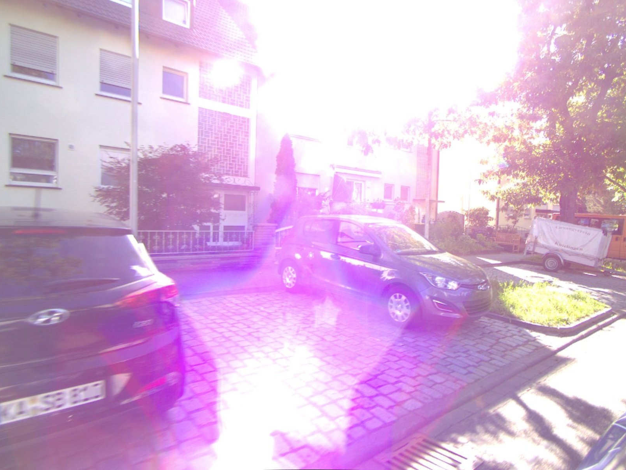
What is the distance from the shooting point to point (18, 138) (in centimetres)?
1056

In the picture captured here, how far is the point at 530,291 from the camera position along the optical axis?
728 centimetres

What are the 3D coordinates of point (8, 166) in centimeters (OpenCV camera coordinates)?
(-811, -176, 1031)

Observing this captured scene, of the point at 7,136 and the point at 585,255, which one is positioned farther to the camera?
the point at 585,255

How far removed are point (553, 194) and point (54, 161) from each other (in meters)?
18.3

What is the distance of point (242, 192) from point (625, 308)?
468 inches

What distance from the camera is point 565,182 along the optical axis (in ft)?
46.7

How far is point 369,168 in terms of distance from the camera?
19.1 metres

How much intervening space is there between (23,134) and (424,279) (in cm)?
1123

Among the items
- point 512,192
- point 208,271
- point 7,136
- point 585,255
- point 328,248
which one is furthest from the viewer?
point 512,192

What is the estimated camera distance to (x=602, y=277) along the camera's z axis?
11310mm

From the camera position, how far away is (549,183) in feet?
49.2

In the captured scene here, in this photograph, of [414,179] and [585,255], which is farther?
[414,179]

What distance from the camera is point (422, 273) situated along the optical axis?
532 cm

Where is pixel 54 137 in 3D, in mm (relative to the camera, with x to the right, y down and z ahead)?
(-7308, -2649, 10971)

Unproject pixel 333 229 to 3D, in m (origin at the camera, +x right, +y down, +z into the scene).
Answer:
(0.36, -0.10, 6.80)

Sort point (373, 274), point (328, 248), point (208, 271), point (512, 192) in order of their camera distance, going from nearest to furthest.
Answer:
point (373, 274) < point (328, 248) < point (208, 271) < point (512, 192)

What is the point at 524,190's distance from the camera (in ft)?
52.2

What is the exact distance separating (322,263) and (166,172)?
4848 mm

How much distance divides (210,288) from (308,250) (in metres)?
1.82

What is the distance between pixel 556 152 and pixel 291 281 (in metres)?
12.2

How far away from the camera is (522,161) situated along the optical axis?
15.1m

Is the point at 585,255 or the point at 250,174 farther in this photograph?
the point at 250,174
